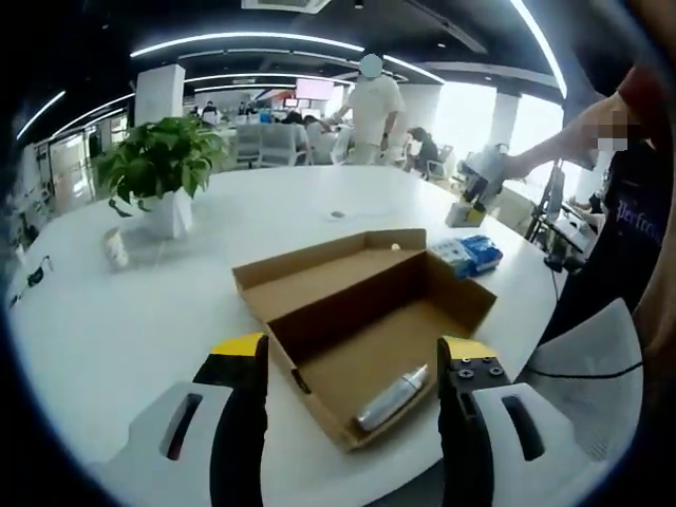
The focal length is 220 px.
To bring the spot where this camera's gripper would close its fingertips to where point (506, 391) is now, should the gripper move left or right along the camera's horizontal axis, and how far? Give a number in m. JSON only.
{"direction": "right", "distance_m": 0.059}

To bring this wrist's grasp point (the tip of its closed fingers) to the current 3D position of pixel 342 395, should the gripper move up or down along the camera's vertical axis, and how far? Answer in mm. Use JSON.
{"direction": "down", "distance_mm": 132}

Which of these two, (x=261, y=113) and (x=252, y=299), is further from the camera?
(x=261, y=113)

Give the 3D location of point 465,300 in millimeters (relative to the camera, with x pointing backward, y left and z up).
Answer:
(-330, -197, -92)

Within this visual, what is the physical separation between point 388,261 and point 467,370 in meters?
0.290

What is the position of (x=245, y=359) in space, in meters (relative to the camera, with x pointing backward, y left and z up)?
(-0.080, 0.044, -0.049)

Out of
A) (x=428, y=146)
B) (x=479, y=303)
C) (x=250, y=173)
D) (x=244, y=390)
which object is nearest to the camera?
(x=244, y=390)

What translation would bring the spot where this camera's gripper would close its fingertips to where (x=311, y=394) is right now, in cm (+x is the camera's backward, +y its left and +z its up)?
(-3.7, 2.9, -7.9)

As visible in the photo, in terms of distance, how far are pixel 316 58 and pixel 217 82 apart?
2813mm

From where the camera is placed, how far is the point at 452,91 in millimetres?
4060

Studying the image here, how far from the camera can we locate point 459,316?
34.4 cm

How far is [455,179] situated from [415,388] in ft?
15.442

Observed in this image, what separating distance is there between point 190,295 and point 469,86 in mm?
5977

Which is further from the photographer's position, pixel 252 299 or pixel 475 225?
pixel 475 225

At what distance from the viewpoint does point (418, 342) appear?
30.8cm

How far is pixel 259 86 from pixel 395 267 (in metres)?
6.851

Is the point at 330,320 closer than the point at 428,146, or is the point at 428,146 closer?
the point at 330,320

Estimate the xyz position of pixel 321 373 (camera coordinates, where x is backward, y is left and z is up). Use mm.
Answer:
(-252, 33, -163)

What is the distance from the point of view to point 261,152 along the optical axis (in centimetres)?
238.9

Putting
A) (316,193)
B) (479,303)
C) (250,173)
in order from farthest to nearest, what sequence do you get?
1. (250,173)
2. (316,193)
3. (479,303)

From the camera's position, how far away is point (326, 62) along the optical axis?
178.48 inches

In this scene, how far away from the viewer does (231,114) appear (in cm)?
470.3

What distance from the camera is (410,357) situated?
11.22 inches

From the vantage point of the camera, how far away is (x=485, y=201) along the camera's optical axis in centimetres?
44.6

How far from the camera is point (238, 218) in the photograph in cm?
56.8

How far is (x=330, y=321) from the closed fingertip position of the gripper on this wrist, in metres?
0.163

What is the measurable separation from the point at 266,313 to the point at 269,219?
387 mm
